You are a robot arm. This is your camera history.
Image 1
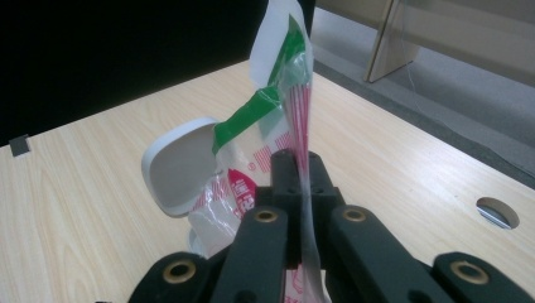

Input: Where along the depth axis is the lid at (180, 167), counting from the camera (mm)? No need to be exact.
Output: 202 mm
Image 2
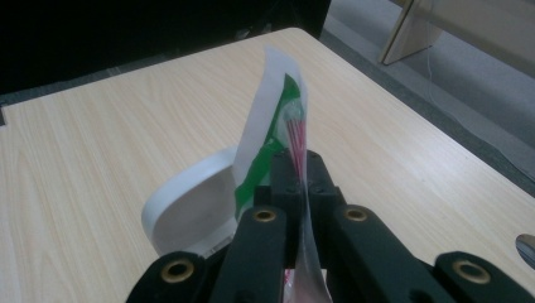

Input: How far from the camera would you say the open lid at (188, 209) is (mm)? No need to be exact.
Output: 141 mm
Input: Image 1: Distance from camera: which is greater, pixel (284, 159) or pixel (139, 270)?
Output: pixel (139, 270)
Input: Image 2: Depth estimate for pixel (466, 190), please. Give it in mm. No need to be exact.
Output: 372 mm
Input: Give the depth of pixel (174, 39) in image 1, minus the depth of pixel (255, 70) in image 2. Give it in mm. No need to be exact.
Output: 268 mm
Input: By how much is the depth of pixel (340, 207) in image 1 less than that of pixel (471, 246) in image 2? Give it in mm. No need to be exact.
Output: 248 mm
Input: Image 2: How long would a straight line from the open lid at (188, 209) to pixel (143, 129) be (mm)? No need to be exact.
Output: 271 mm
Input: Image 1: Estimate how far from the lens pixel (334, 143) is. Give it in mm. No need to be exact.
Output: 451 mm
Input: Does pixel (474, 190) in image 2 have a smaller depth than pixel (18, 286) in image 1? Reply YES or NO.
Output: NO
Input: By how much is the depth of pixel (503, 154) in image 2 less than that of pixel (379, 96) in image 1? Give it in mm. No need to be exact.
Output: 369 mm
